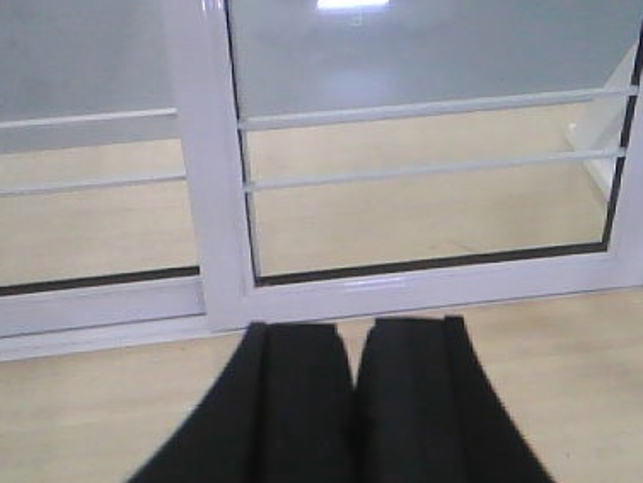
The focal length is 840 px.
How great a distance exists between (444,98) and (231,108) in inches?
11.74

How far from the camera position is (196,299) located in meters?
1.37

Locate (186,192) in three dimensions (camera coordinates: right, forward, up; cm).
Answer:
(-19.8, 124.9, 7.3)

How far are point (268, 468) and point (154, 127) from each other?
1121mm

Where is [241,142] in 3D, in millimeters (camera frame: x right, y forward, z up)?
(-112, 1175, 138)

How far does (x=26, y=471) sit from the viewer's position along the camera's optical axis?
3.892ft

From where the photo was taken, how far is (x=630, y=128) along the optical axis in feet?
3.97

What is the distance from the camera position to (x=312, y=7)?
1058 mm

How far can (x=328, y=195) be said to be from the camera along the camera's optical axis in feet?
4.13

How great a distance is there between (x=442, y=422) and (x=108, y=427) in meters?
1.21

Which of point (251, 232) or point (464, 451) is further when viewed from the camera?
point (251, 232)

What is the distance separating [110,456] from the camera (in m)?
1.20

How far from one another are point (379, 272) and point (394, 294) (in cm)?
4.6

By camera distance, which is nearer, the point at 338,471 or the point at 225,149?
the point at 338,471

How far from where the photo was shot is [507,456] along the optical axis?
93 mm

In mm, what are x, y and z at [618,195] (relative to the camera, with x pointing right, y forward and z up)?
(460, 1286, 71)

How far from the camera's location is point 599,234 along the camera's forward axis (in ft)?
4.47

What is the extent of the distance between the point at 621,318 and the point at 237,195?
64.3cm

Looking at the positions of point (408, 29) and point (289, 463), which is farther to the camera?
point (408, 29)

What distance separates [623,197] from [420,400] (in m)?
1.27

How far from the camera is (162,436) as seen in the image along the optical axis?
1.22 metres
